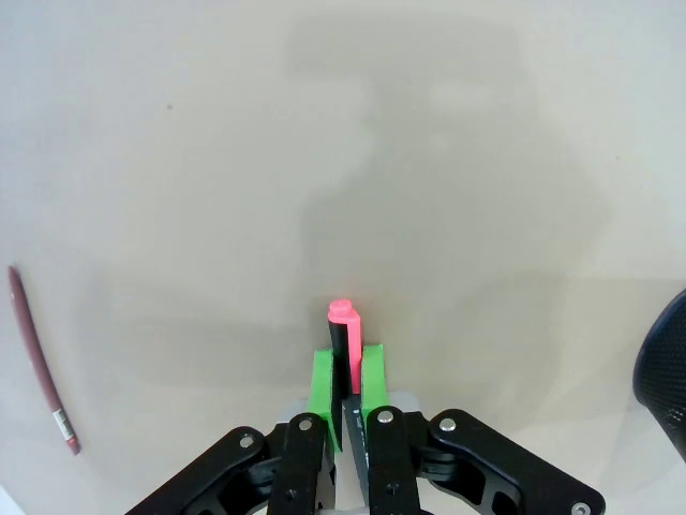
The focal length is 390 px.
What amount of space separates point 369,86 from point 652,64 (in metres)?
0.116

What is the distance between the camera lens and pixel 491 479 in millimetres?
83

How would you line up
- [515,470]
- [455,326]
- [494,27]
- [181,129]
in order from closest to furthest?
[515,470], [494,27], [181,129], [455,326]

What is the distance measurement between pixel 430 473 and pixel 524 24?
0.148 meters

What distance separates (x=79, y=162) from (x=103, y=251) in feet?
0.136

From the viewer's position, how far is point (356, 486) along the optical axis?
0.188 metres

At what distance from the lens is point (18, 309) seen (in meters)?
0.165

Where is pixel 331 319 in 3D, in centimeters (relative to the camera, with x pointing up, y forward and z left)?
(-2.0, 14.1, 0.5)

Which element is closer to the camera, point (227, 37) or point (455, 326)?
point (227, 37)

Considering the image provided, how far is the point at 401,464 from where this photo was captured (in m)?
0.088

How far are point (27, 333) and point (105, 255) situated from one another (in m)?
0.092

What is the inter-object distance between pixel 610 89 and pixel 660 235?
0.219ft

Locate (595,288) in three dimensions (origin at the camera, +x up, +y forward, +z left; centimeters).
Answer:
(-0.9, 14.0, -10.5)

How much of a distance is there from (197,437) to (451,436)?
15.1 cm

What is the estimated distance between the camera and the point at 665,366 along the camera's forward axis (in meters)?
0.132

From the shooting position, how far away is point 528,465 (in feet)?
0.263

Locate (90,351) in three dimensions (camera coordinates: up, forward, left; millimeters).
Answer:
(-46, 174, 137)

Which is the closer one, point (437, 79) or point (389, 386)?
point (437, 79)

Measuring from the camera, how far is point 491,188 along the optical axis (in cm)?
13.0

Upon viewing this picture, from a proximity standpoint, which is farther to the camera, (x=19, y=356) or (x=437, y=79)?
(x=19, y=356)

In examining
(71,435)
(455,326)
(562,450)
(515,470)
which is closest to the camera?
(515,470)

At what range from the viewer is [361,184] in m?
0.133

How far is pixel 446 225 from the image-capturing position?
0.447 feet
